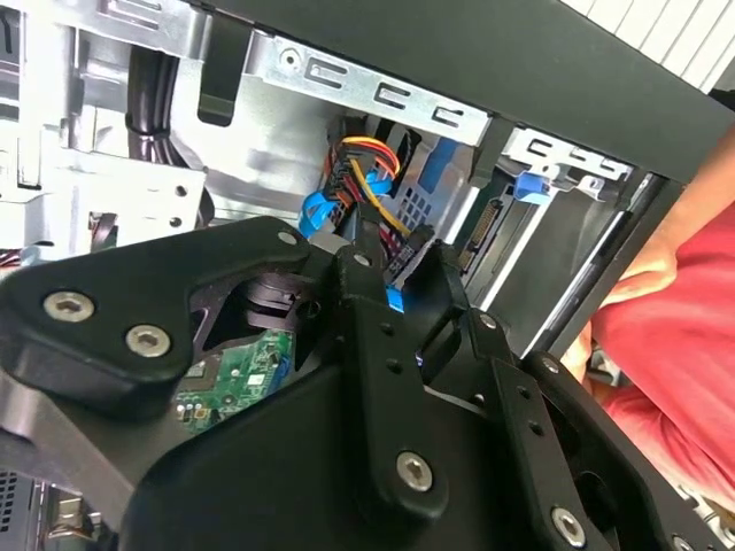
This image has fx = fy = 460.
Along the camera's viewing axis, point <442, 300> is 136 mm out.
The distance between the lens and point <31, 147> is 111 mm.
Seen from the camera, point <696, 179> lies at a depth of 549 mm.
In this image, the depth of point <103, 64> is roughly 191 mm.
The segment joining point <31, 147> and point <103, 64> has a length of 103 mm.
